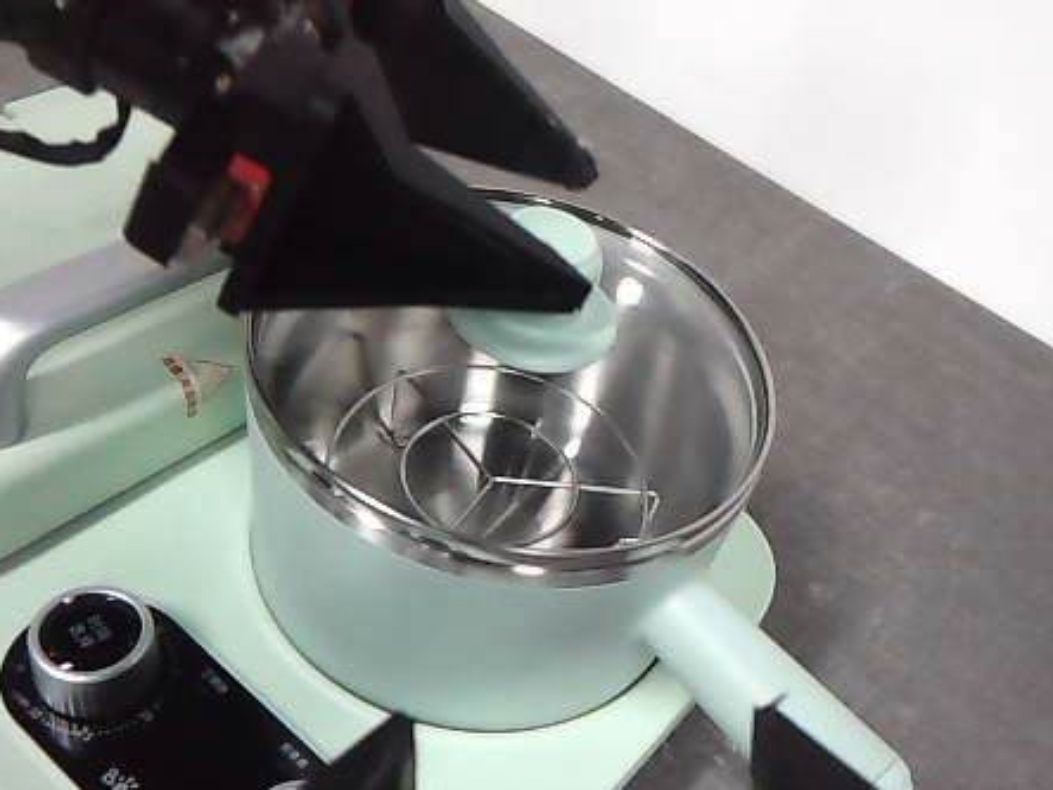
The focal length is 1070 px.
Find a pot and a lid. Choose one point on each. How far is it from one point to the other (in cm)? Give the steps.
Pot: at (496, 494), depth ~ 35.8 cm
Lid: at (470, 456), depth ~ 36.3 cm
Gap in the image plane ~ 1.6 cm
Depth gap = 36.3 - 35.8 = 0.5 cm
Straight-line distance = sqrt(gap in the image plane**2 + depth gap**2) = sqrt(1.6**2 + 0.5**2) = 1.7 cm
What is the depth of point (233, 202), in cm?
23.1
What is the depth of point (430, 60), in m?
0.305
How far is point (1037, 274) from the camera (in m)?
0.637
